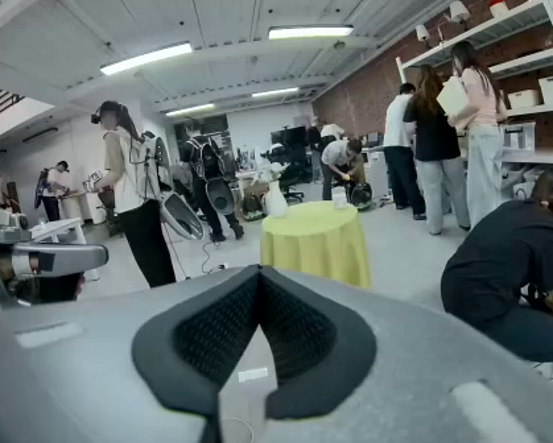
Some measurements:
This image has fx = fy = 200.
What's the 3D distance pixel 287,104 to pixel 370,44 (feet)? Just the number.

7.9

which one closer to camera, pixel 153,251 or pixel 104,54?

pixel 153,251

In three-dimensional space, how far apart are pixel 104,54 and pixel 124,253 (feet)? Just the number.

9.5

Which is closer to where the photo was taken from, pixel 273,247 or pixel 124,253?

pixel 273,247

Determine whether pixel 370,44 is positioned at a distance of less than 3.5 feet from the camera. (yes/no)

no

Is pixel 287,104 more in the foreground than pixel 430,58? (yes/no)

no

